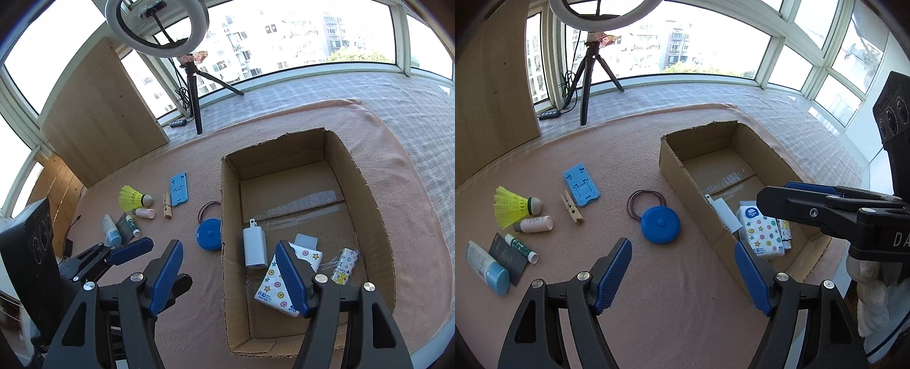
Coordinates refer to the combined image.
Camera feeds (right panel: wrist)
Input: What's the depth of the box at column 674, row 167 in this frame?
Output: 224 mm
Input: What's the depth of the surface at column 722, row 305 in this frame?
Output: 179 mm
Input: What's the depth of the tape measure at column 661, row 228 in this frame?
Output: 211 mm
Input: What's the depth of the surface at column 770, row 83 in this frame?
Output: 820 mm
Input: What's the depth of the surface at column 719, row 167 in this frame?
Output: 301 mm
